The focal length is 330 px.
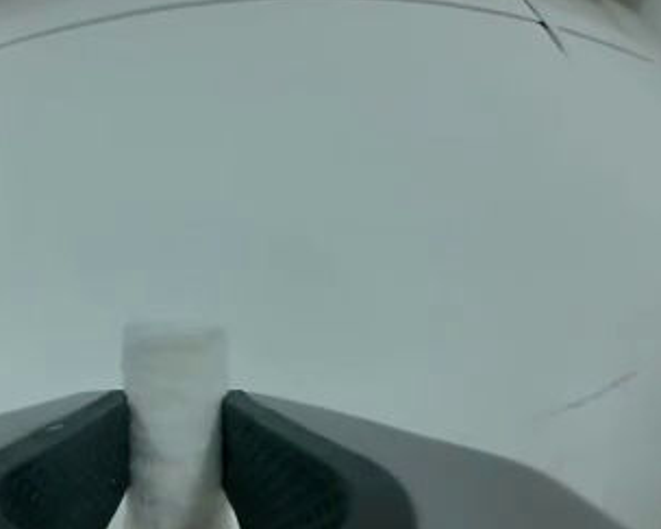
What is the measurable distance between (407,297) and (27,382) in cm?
69.9

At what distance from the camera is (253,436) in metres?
0.10

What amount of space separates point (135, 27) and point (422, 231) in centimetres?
91.5

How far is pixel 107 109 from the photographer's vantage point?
0.58 m

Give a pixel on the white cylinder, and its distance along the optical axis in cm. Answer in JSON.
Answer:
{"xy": [175, 443], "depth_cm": 9.9}

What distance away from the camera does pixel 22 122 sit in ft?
1.68

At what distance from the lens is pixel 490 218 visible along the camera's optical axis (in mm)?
723

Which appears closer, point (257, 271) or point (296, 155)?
point (257, 271)

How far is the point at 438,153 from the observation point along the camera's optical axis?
741 millimetres

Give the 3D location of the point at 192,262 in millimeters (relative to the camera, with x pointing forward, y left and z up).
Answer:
(541, 236, 1)

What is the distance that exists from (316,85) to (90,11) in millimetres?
779

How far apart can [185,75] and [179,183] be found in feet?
1.03

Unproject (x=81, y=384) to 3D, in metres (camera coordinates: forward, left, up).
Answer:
(0.430, 0.393, -0.220)

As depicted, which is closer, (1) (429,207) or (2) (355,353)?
(2) (355,353)

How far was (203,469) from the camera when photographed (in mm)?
102

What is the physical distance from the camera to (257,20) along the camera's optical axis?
2.513 feet

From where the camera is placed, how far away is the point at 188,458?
10.0 cm
